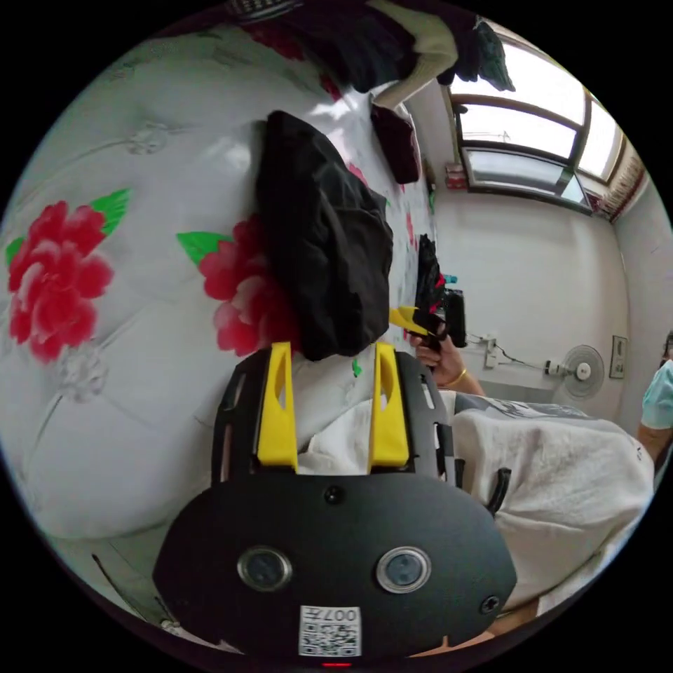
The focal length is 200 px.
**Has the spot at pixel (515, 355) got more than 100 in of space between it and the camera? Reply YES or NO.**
NO

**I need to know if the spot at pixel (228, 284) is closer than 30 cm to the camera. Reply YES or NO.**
YES

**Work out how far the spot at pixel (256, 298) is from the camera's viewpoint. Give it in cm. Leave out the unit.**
17.5

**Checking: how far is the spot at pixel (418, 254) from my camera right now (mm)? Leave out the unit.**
1045

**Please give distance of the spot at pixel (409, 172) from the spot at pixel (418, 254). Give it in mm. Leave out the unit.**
589

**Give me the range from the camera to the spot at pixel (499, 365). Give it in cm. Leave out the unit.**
173.4

